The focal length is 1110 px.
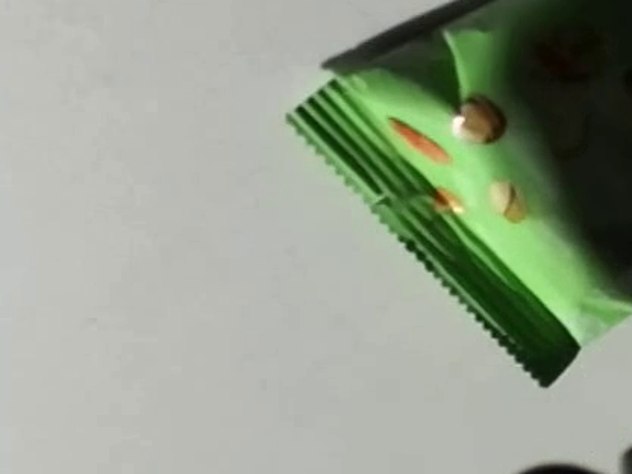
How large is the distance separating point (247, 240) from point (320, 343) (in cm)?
4.0

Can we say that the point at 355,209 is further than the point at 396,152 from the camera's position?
Yes

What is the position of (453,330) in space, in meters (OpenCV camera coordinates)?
(0.036, 0.024, 0.286)

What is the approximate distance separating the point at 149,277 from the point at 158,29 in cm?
7.0

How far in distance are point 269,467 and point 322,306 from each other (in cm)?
7.2

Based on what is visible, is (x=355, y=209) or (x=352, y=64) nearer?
(x=352, y=64)

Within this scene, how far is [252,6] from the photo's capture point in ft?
0.726

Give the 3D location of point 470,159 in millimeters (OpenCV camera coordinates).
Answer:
(31, -16, 222)

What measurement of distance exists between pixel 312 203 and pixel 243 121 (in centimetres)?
2.6

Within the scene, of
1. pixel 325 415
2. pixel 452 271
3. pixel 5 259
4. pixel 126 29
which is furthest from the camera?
pixel 325 415

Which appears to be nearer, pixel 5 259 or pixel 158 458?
pixel 5 259

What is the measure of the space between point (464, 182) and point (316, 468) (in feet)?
0.440

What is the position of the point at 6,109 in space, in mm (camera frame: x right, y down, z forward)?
(-60, -25, 241)

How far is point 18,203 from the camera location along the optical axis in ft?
0.849

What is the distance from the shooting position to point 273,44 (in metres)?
0.226

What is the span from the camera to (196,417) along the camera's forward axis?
31.4 centimetres

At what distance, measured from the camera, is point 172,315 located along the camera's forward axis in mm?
284

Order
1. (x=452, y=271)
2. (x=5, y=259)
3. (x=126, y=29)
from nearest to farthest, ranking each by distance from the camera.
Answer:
(x=126, y=29), (x=452, y=271), (x=5, y=259)

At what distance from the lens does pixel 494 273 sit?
0.248m

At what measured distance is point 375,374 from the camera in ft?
0.984

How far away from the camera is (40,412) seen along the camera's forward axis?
312 millimetres

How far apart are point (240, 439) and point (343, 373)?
41 mm

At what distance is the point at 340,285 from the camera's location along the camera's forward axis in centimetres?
27.5
